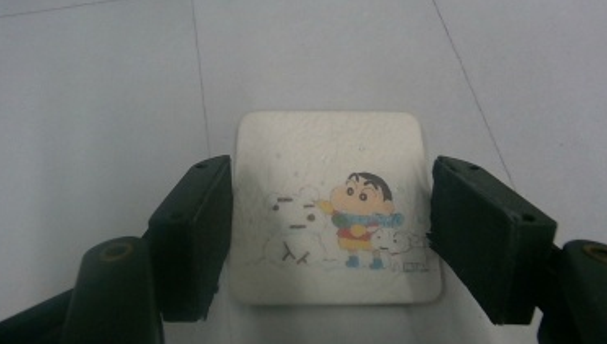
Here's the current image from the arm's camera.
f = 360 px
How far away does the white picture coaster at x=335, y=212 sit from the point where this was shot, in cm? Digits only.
9
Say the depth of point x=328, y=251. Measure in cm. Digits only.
8
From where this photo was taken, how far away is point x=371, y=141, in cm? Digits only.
9
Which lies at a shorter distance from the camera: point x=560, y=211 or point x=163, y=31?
point x=560, y=211
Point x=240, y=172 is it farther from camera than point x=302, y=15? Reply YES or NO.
NO
